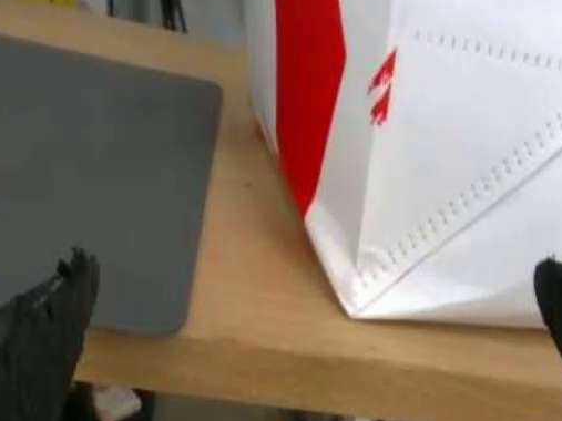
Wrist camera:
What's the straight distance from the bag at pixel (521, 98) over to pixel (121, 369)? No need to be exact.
It's about 7 inches.
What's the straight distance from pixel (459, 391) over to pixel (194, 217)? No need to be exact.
It's about 6 inches.
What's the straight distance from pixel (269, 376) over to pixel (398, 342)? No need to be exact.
It's about 2 inches.
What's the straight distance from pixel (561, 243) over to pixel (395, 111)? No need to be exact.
It's about 3 inches.
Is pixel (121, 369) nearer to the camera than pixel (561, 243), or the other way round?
Should be pixel (121, 369).
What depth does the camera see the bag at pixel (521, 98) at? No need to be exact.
Its depth is about 8 inches.
